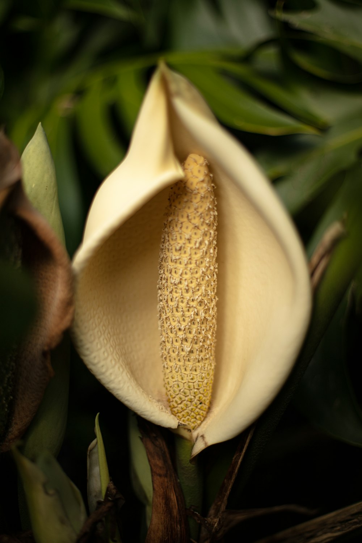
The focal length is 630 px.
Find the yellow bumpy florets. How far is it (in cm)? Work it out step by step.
Position in the image: (189, 293)
Edges: (186, 425), (191, 154)
Apparent size = sqrt((191 - 186)**2 + (425 - 154)**2) = 271 px
Physical size ~ 16.9 cm
Depth = focal length * physical size / apparent size = 630 * 16.9 / 271 = 39.3 cm
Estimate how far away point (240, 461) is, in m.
0.405
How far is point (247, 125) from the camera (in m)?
0.582
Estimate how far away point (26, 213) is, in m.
0.327
